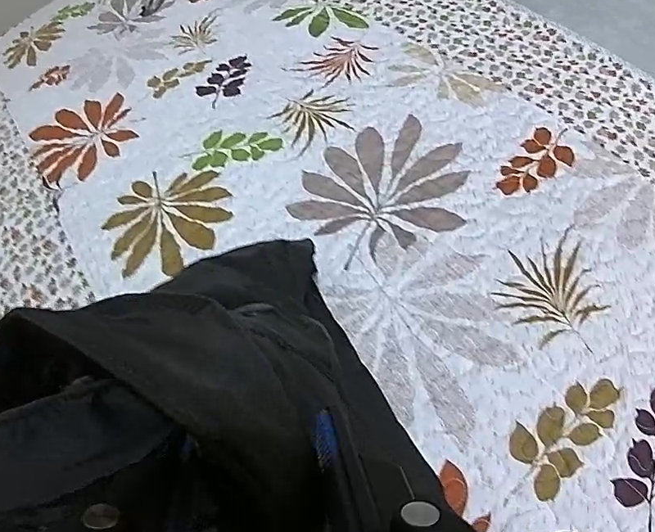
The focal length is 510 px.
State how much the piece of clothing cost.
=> The photo doesn't show what the clothing cost, so I can't tell.
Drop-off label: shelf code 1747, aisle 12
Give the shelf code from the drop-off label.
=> 1747
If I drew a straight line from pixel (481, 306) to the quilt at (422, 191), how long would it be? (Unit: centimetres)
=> Around 12.8 centimeters.
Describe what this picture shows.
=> A dark garment with metal buttons or snaps lies on a quilted cover printed with colourful leaves and edged with a small-patterned border.
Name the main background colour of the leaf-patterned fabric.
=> White
